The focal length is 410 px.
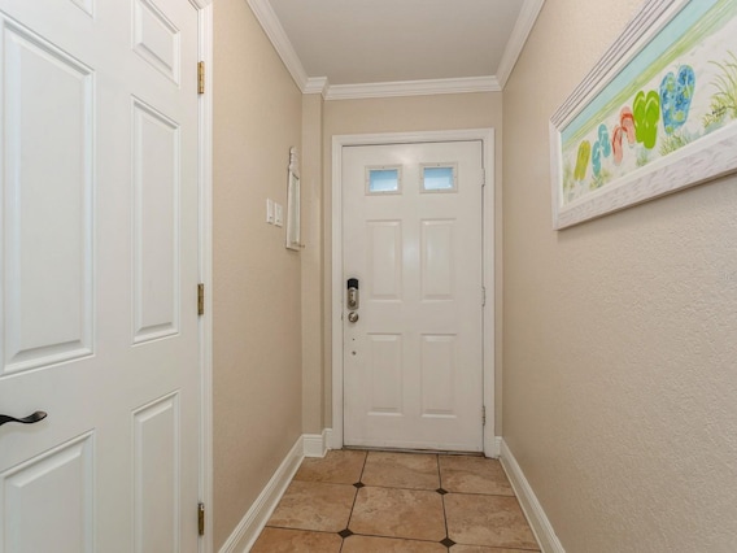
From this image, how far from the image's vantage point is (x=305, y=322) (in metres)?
2.69

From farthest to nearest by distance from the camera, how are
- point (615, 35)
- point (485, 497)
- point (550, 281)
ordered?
point (485, 497) → point (550, 281) → point (615, 35)

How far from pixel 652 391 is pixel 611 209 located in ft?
1.60

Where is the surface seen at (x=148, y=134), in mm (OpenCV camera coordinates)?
(-623, -402, 1140)

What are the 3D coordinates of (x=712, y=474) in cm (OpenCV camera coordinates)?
(65, 38, 81)

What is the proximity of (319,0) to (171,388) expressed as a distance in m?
1.82

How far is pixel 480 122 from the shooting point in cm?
273

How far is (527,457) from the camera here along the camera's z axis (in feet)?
6.89

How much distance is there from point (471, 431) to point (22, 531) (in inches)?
96.4

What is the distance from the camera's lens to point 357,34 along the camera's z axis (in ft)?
7.18

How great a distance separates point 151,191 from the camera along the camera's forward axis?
3.78ft

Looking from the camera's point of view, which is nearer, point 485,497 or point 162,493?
point 162,493

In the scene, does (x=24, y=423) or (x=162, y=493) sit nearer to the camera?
(x=24, y=423)

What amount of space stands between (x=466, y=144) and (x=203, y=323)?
208cm

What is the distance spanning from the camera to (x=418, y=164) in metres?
2.77

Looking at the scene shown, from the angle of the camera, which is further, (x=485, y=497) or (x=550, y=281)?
(x=485, y=497)

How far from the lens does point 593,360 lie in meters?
1.33

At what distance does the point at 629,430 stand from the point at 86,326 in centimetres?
138

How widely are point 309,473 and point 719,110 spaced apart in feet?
8.02

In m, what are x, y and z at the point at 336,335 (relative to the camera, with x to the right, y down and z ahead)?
(-0.22, 0.40, 2.78)

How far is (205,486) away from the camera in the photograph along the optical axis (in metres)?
1.43

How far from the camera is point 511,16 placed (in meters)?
2.07

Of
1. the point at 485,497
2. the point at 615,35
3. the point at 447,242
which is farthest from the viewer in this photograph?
the point at 447,242
